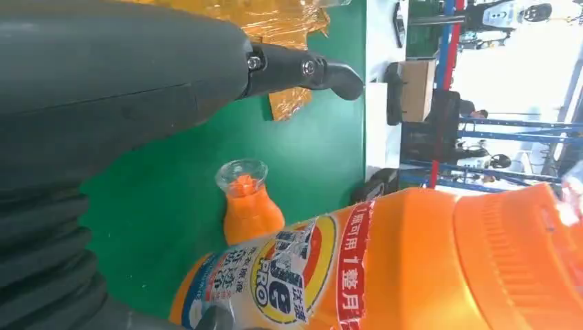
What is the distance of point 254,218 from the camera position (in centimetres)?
32.6

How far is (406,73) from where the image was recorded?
1.02 meters

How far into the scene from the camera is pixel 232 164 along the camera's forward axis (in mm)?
344

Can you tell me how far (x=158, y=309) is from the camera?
293mm

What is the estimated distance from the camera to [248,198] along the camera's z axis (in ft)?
1.06

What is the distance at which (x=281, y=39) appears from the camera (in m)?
0.41

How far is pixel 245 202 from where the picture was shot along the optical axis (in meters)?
0.32
